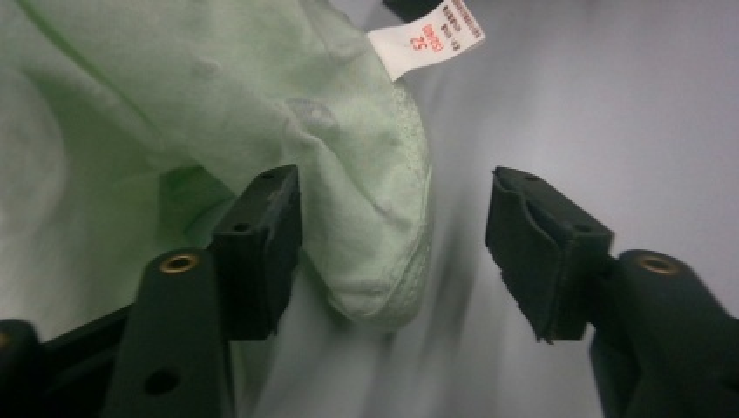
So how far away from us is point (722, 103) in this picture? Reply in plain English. It's roughly 12.7 cm from the lens.
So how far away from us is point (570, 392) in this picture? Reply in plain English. It's roughly 9.6 cm from the lens.
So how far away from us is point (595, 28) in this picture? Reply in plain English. It's roughly 15.1 cm from the lens.
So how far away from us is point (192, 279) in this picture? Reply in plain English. It's roughly 6.7 cm from the lens.
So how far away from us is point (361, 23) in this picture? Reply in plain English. It's roughly 17.7 cm from the lens.
